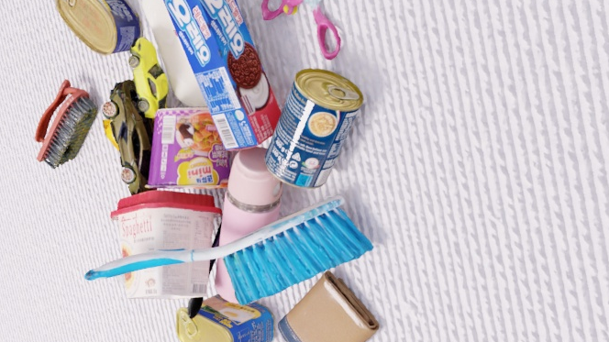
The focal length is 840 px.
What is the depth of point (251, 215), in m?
0.973
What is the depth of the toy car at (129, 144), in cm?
108.2
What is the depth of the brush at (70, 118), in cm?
128.2
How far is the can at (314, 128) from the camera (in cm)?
90.3
